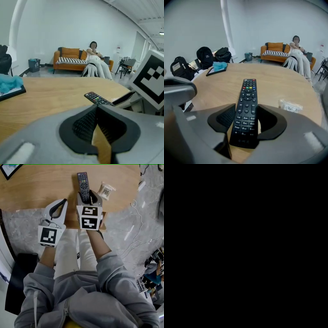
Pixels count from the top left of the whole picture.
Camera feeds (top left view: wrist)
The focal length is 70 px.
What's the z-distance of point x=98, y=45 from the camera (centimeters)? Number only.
215.4
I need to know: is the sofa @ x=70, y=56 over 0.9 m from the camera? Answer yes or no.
Yes.
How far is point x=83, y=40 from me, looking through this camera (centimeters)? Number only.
196.1
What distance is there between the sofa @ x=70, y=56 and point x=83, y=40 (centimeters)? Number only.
72.0
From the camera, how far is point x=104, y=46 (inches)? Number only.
87.0
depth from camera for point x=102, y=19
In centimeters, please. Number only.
169.6
